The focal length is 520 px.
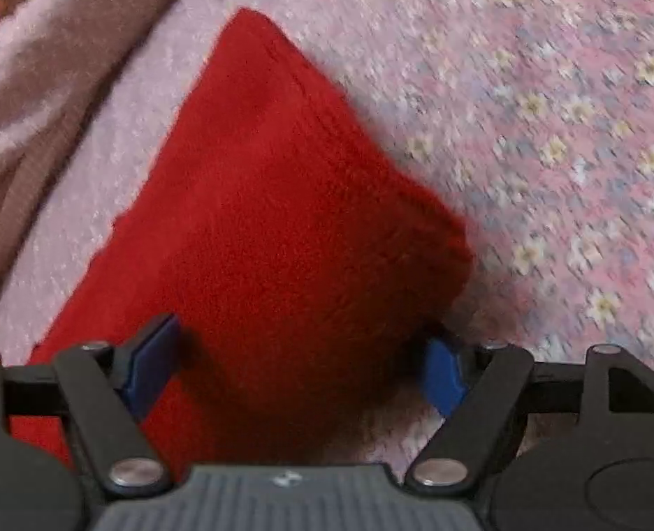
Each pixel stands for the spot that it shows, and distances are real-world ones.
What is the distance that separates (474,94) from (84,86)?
551 millimetres

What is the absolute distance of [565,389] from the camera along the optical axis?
8.8 cm

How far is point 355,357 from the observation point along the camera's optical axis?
0.128 m

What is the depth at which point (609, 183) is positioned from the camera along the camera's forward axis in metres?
0.128

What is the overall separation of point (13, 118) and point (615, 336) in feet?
2.172

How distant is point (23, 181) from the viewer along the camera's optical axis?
57.3 cm

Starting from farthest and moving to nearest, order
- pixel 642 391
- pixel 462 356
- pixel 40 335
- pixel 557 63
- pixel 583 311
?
pixel 40 335, pixel 557 63, pixel 583 311, pixel 462 356, pixel 642 391

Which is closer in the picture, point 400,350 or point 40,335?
point 400,350

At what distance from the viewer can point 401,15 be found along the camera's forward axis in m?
0.218

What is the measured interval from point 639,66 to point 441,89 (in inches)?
3.07

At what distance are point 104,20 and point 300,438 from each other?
22.66 inches

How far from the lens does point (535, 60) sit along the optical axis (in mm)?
158

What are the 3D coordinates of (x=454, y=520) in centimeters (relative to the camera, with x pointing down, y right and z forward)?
(2.9, 1.5, 5.3)

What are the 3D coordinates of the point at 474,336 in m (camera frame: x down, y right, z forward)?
(0.021, 0.041, 0.142)

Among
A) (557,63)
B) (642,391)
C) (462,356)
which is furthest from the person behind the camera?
(557,63)

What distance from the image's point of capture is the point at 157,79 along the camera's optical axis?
46.0cm

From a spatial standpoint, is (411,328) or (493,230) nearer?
(411,328)

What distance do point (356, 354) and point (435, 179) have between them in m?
0.075

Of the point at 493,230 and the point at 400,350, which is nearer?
the point at 400,350

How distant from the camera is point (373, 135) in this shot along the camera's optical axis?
0.670ft

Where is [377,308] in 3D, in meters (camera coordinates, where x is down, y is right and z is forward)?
(0.010, 0.012, 0.122)

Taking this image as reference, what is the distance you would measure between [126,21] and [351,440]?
584 millimetres

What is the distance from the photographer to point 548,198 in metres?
0.140
